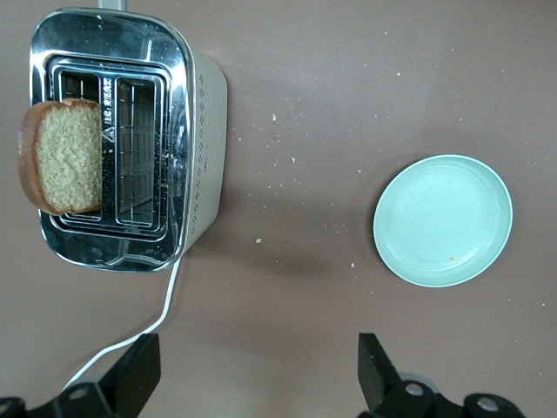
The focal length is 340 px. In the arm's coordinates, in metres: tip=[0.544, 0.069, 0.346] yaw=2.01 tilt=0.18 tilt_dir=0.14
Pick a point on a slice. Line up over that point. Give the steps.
Slice: at (58, 135)
Spot straight below the gripper: (286, 194)
Gap right in the picture ≈ -0.186 m
Gap up in the picture ≈ 0.097 m
Picture right, in the arm's axes = (cos(yaw), sin(yaw)) = (cos(2.01), sin(2.01)) = (-0.425, 0.905)
Picture up, in the arm's axes = (-sin(yaw), cos(yaw)) = (-0.905, -0.425)
Move = gap right × picture right + gap up × picture up = -0.186 × (-0.425, 0.905) + 0.097 × (-0.905, -0.425) = (-0.009, -0.210) m
Target = tip + move = (0.544, 0.069) + (-0.009, -0.210) = (0.535, -0.141) m
Length of the move = √((-0.009)² + (-0.210)²) = 0.210 m
Lined up to begin with (within 0.02 m)? 0.210 ≥ 0.02, so no
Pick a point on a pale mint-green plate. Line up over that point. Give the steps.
Pale mint-green plate: at (444, 218)
Spot straight below the gripper: (286, 194)
Gap right in the picture ≈ 0.236 m
Gap up in the picture ≈ -0.039 m
Picture right, in the arm's axes = (cos(yaw), sin(yaw)) = (cos(2.01), sin(2.01)) = (-0.425, 0.905)
Picture up, in the arm's axes = (-sin(yaw), cos(yaw)) = (-0.905, -0.425)
Move = gap right × picture right + gap up × picture up = 0.236 × (-0.425, 0.905) + (-0.039) × (-0.905, -0.425) = (-0.065, 0.230) m
Target = tip + move = (0.544, 0.069) + (-0.065, 0.230) = (0.479, 0.299) m
Length of the move = √((-0.065)² + 0.230²) = 0.239 m
Lined up to begin with (within 0.02 m)? 0.239 ≥ 0.02, so no
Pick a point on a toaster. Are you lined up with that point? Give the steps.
Toaster: at (159, 91)
Spot straight below the gripper: (286, 194)
Gap right in the picture ≈ -0.103 m
Gap up in the picture ≈ 0.133 m
Picture right, in the arm's axes = (cos(yaw), sin(yaw)) = (cos(2.01), sin(2.01)) = (-0.425, 0.905)
Picture up, in the arm's axes = (-sin(yaw), cos(yaw)) = (-0.905, -0.425)
Move = gap right × picture right + gap up × picture up = -0.103 × (-0.425, 0.905) + 0.133 × (-0.905, -0.425) = (-0.077, -0.150) m
Target = tip + move = (0.544, 0.069) + (-0.077, -0.150) = (0.467, -0.081) m
Length of the move = √((-0.077)² + (-0.150)²) = 0.169 m
Lined up (within 0.02 m)? 0.169 ≥ 0.02, so no
